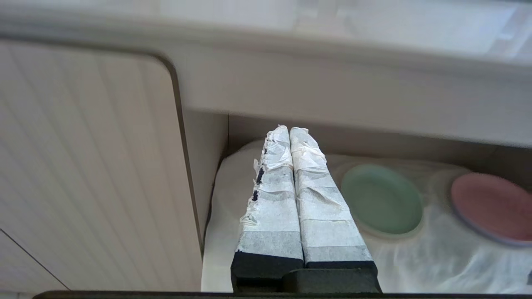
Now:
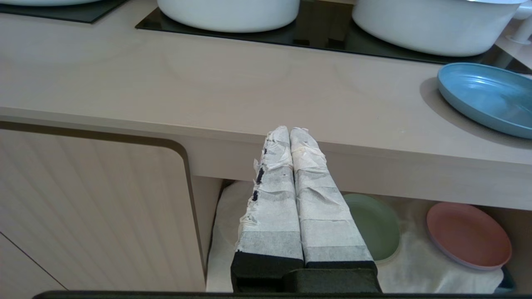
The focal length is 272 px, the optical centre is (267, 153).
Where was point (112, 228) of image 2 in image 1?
[90, 185]
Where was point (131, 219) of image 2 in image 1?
[112, 171]
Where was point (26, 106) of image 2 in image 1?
out of view
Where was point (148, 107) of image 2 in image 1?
[126, 5]
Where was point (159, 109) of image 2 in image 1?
[140, 6]
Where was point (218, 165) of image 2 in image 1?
[217, 91]
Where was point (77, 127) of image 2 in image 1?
[33, 32]
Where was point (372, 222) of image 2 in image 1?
[389, 196]
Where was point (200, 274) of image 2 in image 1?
[197, 247]
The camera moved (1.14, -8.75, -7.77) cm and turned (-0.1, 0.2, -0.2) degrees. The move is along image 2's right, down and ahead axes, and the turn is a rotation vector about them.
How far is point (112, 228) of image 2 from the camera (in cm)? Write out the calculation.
Same point in image 1: (90, 185)
Lens distortion: small
With the camera's turn undone = (90, 185) rotated by (0.1, -0.2, 0.2) degrees = (89, 184)
Disparity in y = 184 − 228 = -44 px
Pixels from centre = 184 − 153 = 31 px
Depth = (focal length × move down − pixels from centre × move ahead) ÷ disparity = (272 × (-8.75) − 31 × (-7.77)) ÷ (-44) = (-2380 − (-240.87)) ÷ (-44) = -2139.13 ÷ (-44) = 48.6 cm
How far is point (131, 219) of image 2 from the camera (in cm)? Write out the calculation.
Same point in image 1: (112, 171)
Lens distortion: small
With the camera's turn undone = (112, 171) rotated by (0.1, -0.2, 0.2) degrees = (111, 170)
Disparity in y = 170 − 219 = -49 px
Pixels from centre = 170 − 153 = 17 px
Depth = (focal length × move down − pixels from centre × move ahead) ÷ disparity = (272 × (-8.75) − 17 × (-7.77)) ÷ (-49) = (-2380 − (-132.09)) ÷ (-49) = -2247.91 ÷ (-49) = 45.9 cm
